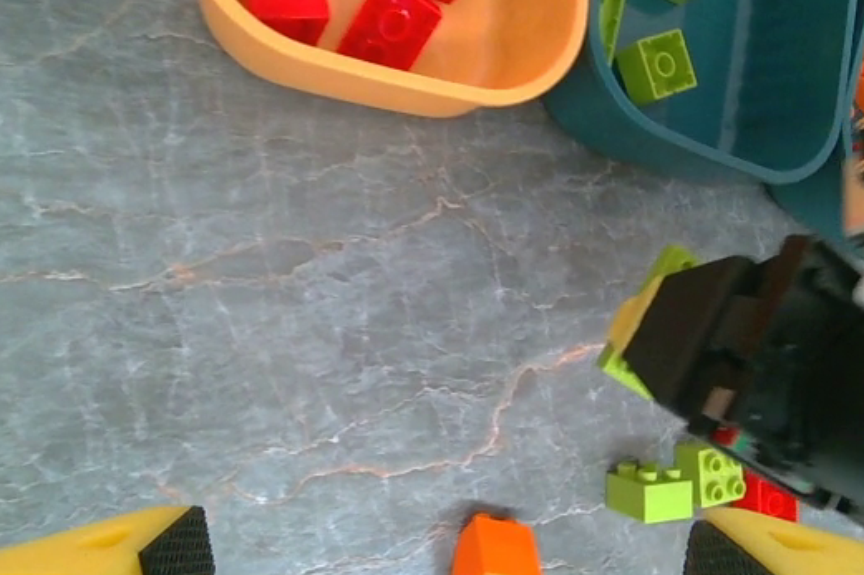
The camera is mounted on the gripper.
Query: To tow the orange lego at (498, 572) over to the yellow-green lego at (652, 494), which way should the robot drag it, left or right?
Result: right
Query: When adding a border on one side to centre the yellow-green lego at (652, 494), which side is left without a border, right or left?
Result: left
